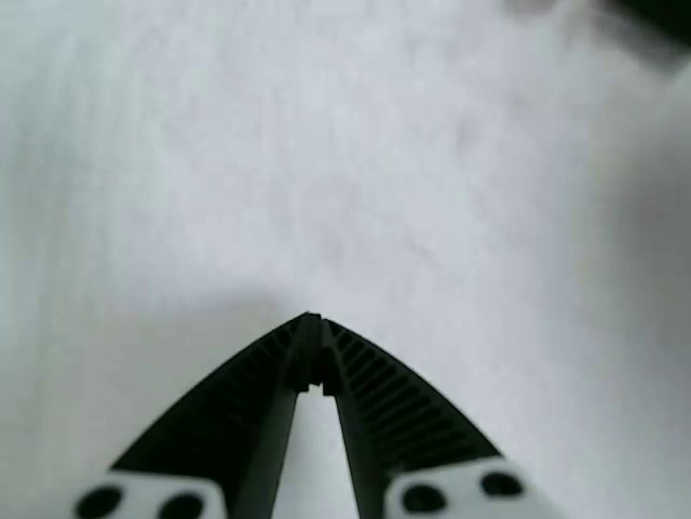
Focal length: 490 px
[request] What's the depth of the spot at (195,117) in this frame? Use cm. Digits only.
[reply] 15.3
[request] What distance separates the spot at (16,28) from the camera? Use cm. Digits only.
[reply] 16.0
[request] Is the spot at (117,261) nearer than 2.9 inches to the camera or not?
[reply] no
